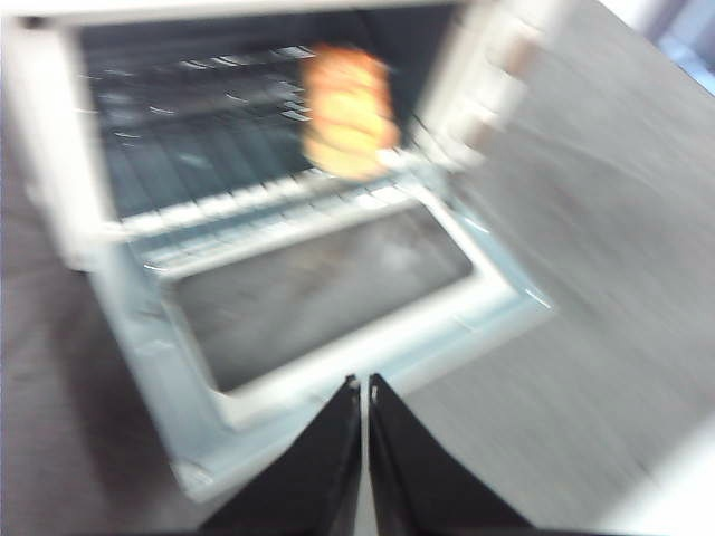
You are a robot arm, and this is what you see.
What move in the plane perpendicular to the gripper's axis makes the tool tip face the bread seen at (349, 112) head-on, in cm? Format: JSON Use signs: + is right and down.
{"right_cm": -1.2, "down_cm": -5.0}
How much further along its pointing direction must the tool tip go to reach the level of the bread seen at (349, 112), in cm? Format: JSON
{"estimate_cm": 25.3}
